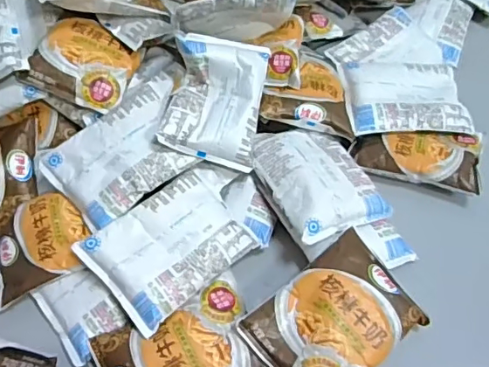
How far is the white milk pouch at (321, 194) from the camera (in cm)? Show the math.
Edge pixels: (258, 133), (330, 236)
Physical size ≈ 11.5 cm
Apparent size = √((330 − 258)² + (236 − 133)²) = 126 px
Focal length ≈ 520 px
Distance from the camera = focal length × physical size / apparent size = 520 × 11.5 / 126 = 47.5 cm
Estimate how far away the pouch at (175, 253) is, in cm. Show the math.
Edge pixels: (107, 288), (219, 195)
Physical size ≈ 12.4 cm
Apparent size = √((219 − 107)² + (288 − 195)²) = 146 px
Distance from the camera = focal length × physical size / apparent size = 520 × 12.4 / 146 = 44.2 cm
